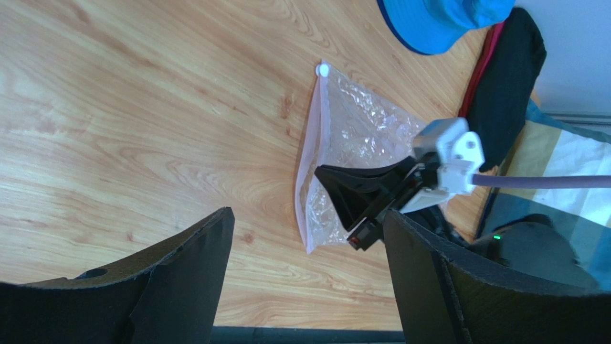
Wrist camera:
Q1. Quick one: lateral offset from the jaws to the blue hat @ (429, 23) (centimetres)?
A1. right: 18.0 cm

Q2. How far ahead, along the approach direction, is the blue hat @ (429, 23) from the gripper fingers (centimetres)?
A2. 39.7 cm

